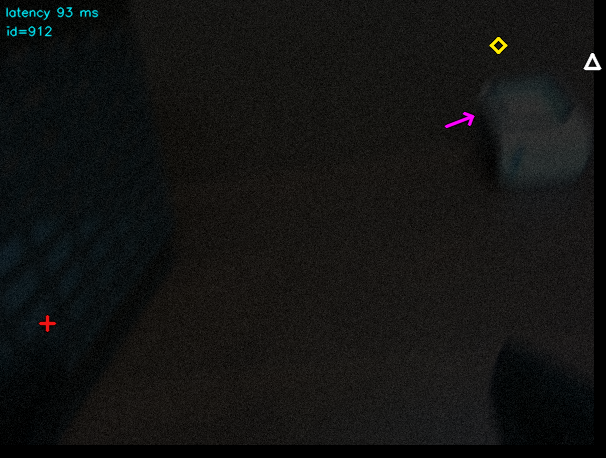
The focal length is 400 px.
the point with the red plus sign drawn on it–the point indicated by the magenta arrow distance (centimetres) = 58.7
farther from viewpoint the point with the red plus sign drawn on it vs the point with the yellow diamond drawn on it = point with the yellow diamond drawn on it
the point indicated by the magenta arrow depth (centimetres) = 60.0
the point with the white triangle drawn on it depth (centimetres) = 56.6
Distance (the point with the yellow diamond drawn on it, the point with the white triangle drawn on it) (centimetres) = 13.3
